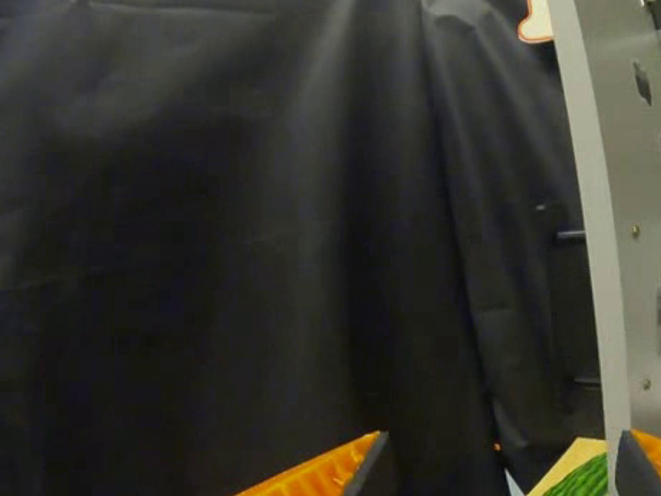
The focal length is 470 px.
**Question:** What distance is the spot at (579, 59) from the camera at (centimeters)?
**Answer:** 16.9 centimetres

**Question:** What distance is the spot at (171, 96) from the camera at (centimeters)?
**Answer:** 55.3 centimetres

**Question:** What distance is the spot at (273, 331) from the camera at (centimeters)?
**Answer:** 60.2 centimetres

**Question:** What distance is the spot at (162, 230) from the camera at (centimeters)?
**Answer:** 54.0 centimetres

**Question:** What distance is the spot at (220, 191) from the camera at (centimeters)?
**Answer:** 58.7 centimetres

